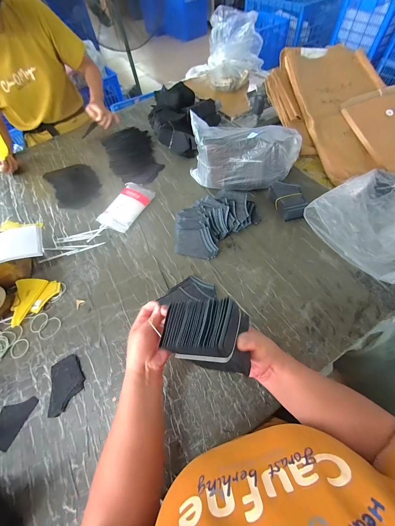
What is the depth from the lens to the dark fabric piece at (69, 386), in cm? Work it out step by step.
Edges: (68, 356), (64, 411)
Physical size parallel to the image plane: about 11.7 cm
Size in the image = sqrt((68 - 64)^2 + (411 - 356)^2) = 55 px
Focal length: about 220 px
Distance from the camera = focal length * physical size / size in the image = 220 * 11.7 / 55 = 46.8 cm
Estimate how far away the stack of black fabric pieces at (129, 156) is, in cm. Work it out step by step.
Edges: (121, 130), (145, 184)
Physical size parallel to the image plane: about 22.0 cm
Size in the image = sqrt((145 - 121)^2 + (184 - 130)^2) = 59 px
Distance from the camera = focal length * physical size / size in the image = 220 * 22.0 / 59 = 82.0 cm
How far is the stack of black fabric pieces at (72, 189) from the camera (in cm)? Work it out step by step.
Edges: (55, 196), (96, 174)
Physical size parallel to the image plane: about 16.7 cm
Size in the image = sqrt((96 - 55)^2 + (196 - 174)^2) = 47 px
Distance from the camera = focal length * physical size / size in the image = 220 * 16.7 / 47 = 78.2 cm
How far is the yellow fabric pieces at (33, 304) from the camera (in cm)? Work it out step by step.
Edges: (16, 290), (61, 290)
Physical size parallel to the image plane: about 11.6 cm
Size in the image = 61 - 16 = 45 px
Distance from the camera = focal length * physical size / size in the image = 220 * 11.6 / 45 = 56.7 cm
